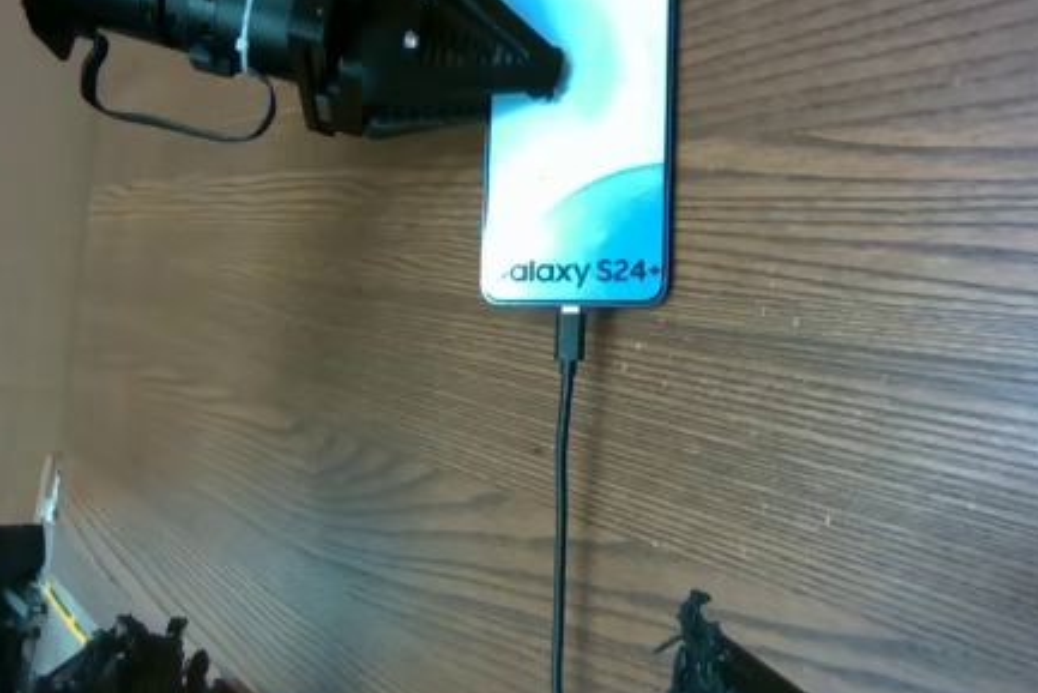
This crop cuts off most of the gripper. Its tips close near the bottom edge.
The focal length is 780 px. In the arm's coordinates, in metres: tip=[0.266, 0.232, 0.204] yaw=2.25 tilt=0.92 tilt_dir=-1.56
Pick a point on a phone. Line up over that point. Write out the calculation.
Phone: pixel (578, 147)
Going straight down, the gripper lands at: (925, 535)
Offset right in the picture ≈ -0.117 m
Offset up in the picture ≈ 0.155 m
Picture right, in the arm's axes = (cos(yaw), sin(yaw)) = (cos(2.25), sin(2.25)) = (-0.628, 0.778)
Picture up, in the arm's axes = (-sin(yaw), cos(yaw)) = (-0.778, -0.628)
Move = offset right * picture right + offset up * picture up = -0.117 * (-0.628, 0.778) + 0.155 * (-0.778, -0.628) = (-0.047, -0.188) m
Goal = tip + move = (0.266, 0.232) + (-0.047, -0.188) = (0.219, 0.044) m
Distance to move = sqrt((-0.047)^2 + (-0.188)^2) = 0.194 m
Lined up before the move (within 0.02 m)? 0.194 >= 0.02, so no
